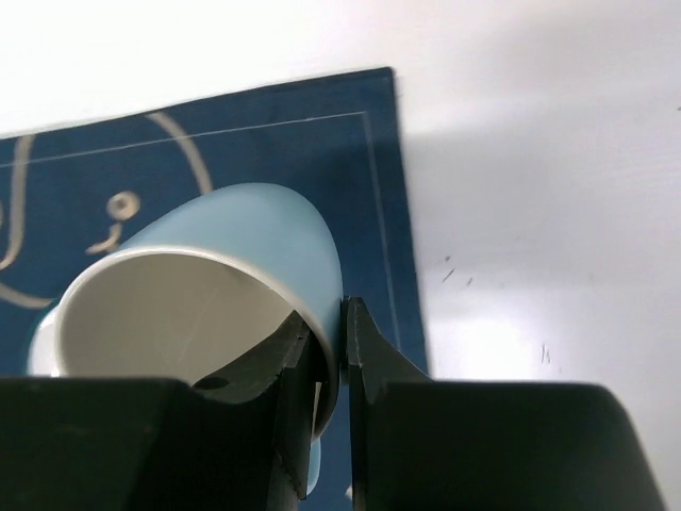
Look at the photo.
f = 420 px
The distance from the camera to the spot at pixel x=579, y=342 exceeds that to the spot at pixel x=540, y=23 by 4 cm.
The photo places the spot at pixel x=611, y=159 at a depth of 25 cm.
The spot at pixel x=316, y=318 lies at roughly 12 cm from the camera.
